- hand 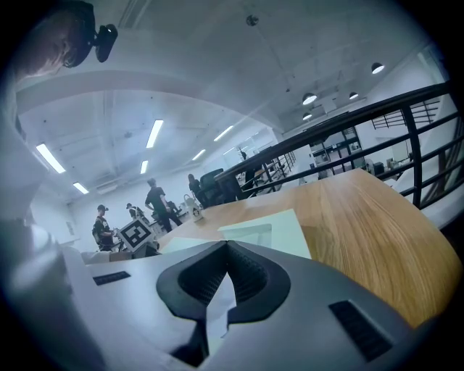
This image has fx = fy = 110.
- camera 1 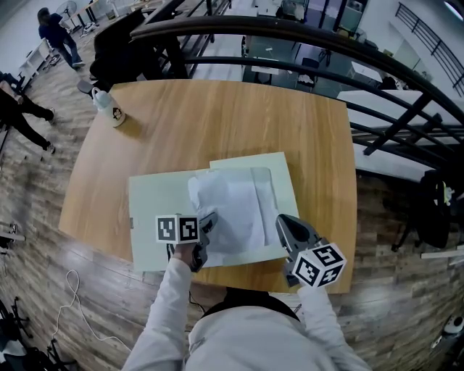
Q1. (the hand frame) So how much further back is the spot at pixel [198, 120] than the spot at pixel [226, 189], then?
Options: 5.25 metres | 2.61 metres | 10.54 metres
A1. 2.61 metres

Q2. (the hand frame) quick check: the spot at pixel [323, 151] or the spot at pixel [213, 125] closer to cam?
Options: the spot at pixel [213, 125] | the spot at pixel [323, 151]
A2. the spot at pixel [213, 125]

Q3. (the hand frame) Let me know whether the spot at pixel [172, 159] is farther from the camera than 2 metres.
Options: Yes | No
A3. Yes

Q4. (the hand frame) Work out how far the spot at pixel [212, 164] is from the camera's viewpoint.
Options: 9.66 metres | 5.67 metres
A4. 5.67 metres

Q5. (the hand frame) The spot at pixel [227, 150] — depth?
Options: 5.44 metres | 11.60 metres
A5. 5.44 metres

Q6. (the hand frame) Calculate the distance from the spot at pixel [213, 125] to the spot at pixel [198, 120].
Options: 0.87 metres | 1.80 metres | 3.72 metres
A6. 0.87 metres

